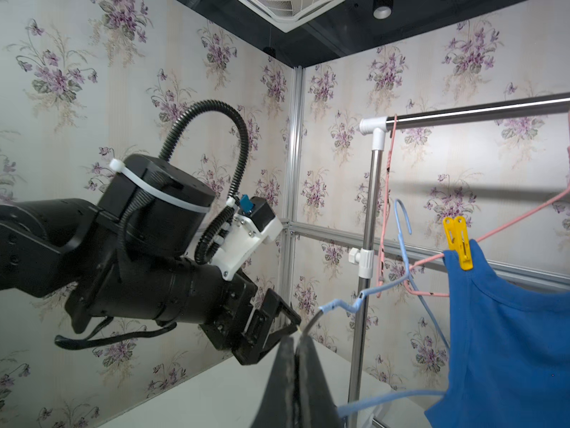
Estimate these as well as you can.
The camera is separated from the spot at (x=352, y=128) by 79 centimetres.
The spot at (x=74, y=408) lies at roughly 57 centimetres from the camera.
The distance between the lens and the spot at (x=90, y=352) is 58 centimetres.
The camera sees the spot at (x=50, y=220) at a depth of 19 centimetres.
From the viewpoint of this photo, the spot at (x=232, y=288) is 25 centimetres away.
